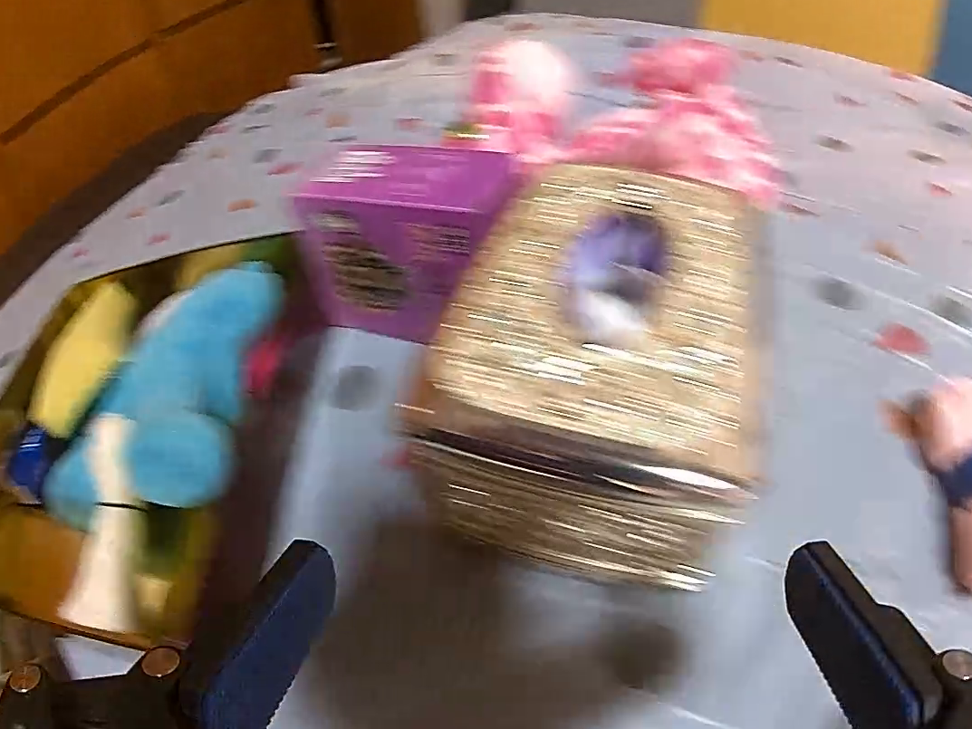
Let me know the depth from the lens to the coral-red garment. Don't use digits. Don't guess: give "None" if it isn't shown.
None

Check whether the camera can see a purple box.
Yes

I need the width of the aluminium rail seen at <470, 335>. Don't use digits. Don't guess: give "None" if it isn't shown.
None

